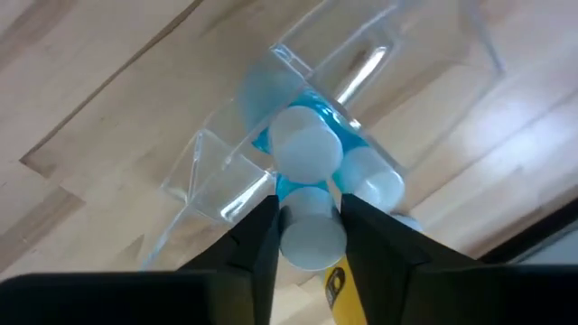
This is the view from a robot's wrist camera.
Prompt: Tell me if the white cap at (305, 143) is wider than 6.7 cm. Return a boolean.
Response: false

